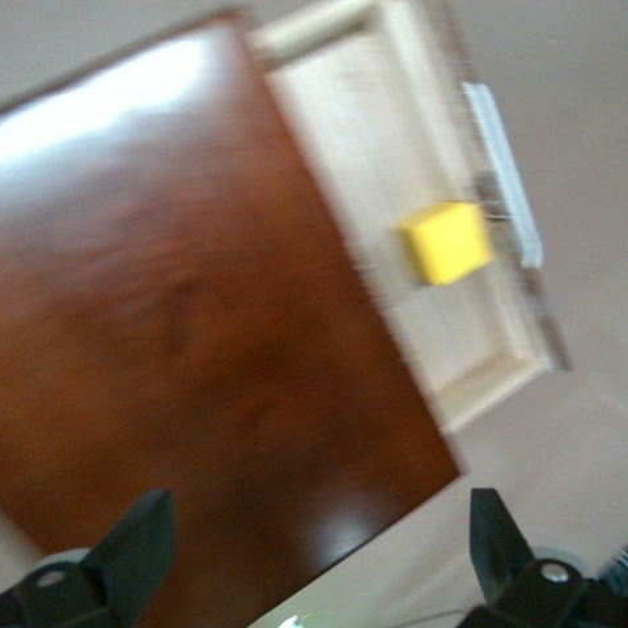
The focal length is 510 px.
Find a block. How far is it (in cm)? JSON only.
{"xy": [445, 242], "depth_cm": 40.8}
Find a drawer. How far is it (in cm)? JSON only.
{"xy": [374, 118], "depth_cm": 40.0}
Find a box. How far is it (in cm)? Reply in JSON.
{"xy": [152, 301], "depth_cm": 28.5}
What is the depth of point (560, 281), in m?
0.635
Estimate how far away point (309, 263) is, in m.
0.310
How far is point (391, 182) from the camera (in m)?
0.419
